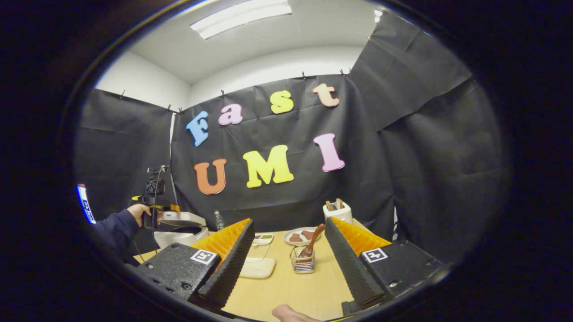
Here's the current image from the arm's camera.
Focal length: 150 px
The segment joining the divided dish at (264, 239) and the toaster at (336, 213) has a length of 18.0 inches.
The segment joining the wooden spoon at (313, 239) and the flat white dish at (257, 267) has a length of 11.3 inches.
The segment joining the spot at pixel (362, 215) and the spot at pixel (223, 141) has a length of 52.8 inches.
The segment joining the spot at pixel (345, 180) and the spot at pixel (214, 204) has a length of 41.3 inches.
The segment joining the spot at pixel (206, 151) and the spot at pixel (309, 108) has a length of 38.8 inches.
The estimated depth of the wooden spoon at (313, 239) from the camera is 16.5 inches.
